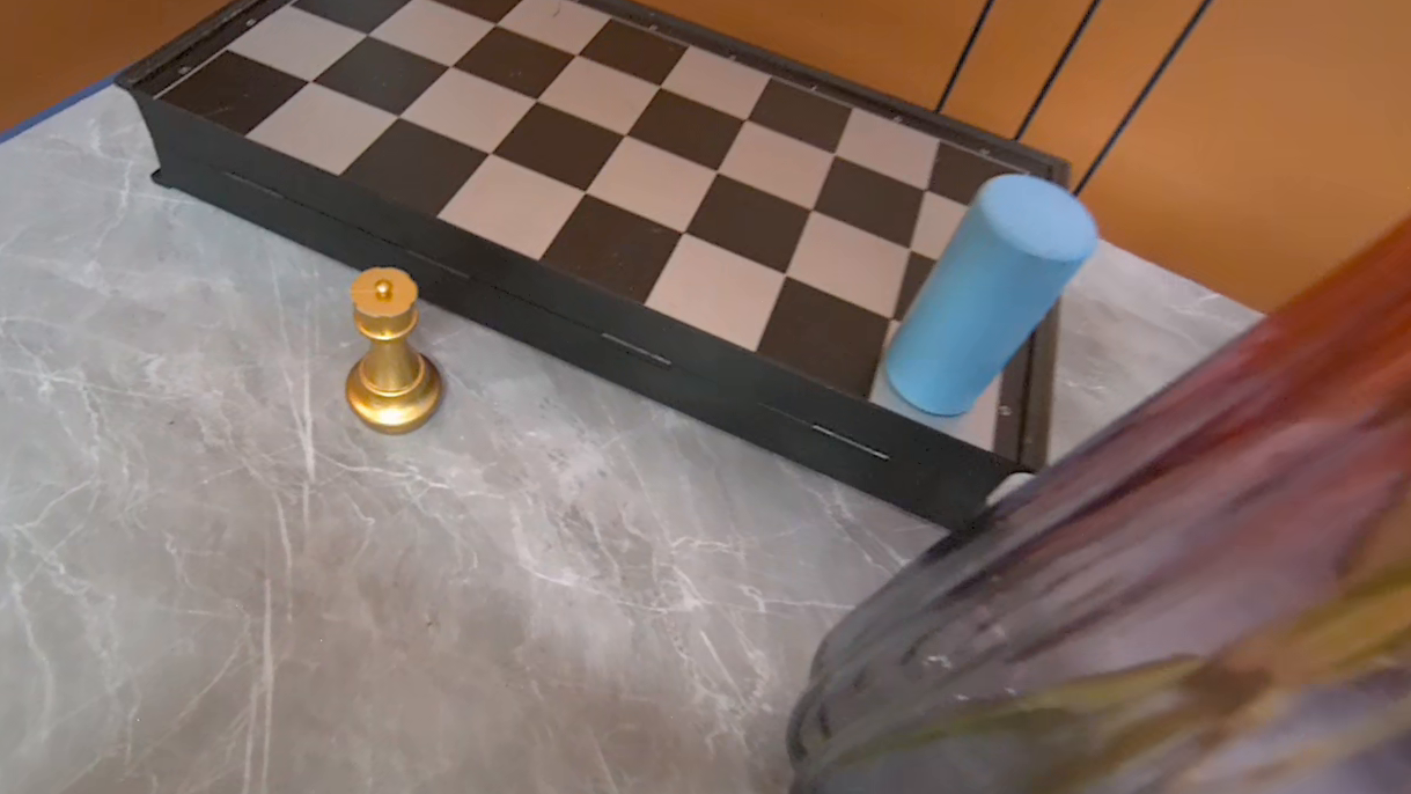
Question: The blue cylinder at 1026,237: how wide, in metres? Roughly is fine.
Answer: 0.03 metres

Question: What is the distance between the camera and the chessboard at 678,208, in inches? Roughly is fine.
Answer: 10 inches

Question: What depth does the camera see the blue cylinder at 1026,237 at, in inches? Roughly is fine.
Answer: 7 inches

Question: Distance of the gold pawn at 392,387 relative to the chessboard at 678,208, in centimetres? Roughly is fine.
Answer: 11 centimetres

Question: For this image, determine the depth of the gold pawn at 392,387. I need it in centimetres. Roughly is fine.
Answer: 23 centimetres

